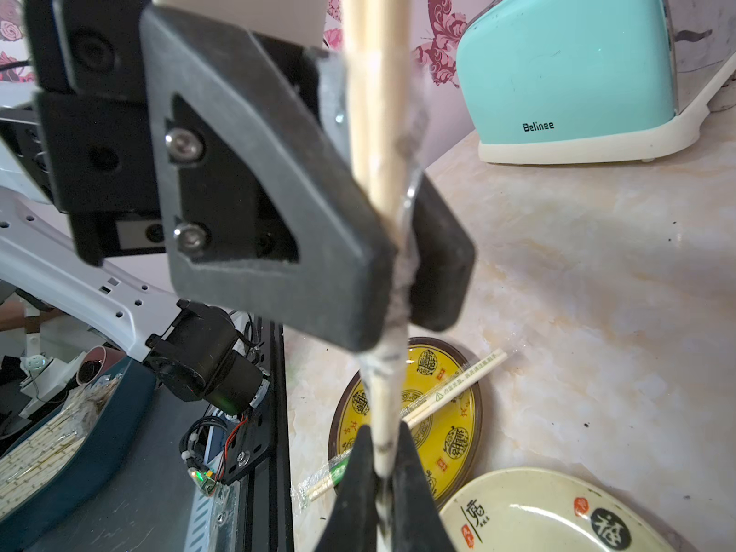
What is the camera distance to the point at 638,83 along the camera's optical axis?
0.27 meters

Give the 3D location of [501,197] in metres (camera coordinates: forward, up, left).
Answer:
(0.430, 0.106, -0.192)

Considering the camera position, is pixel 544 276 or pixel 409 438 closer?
pixel 409 438

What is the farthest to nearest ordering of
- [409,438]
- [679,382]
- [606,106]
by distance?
[606,106], [679,382], [409,438]

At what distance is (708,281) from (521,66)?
10.80 inches

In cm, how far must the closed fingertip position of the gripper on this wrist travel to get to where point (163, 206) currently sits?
8.7

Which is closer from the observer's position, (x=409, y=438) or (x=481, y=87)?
(x=409, y=438)

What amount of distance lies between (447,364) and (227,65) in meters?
0.28

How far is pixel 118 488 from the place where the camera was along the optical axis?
1.617ft

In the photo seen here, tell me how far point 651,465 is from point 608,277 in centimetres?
14.2

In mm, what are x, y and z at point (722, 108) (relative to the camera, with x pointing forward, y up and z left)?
(302, 166, -378)

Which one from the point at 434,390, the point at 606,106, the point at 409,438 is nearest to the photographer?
the point at 409,438

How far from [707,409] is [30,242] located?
21.09 inches

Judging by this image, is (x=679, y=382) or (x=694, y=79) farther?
(x=694, y=79)

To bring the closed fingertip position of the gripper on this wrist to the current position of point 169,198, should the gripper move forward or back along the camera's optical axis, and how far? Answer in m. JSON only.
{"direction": "back", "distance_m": 0.020}

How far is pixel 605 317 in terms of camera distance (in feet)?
0.80

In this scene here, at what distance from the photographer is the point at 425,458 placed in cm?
25.3

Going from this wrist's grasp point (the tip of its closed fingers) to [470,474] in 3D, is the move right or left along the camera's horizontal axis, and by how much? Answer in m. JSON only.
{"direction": "right", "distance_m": 0.070}

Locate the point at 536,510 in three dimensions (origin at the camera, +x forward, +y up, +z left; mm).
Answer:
(187, -133, -103)

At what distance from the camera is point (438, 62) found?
62.5cm

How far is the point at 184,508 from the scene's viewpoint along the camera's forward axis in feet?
1.25

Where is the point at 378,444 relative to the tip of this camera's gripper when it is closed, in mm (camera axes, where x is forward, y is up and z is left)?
(-25, 12, 3)

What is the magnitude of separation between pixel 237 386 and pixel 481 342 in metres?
0.30

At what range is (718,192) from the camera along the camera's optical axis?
0.824 feet

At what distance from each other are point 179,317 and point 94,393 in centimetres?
42.6

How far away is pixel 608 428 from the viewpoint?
197 millimetres

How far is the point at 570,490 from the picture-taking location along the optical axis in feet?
0.58
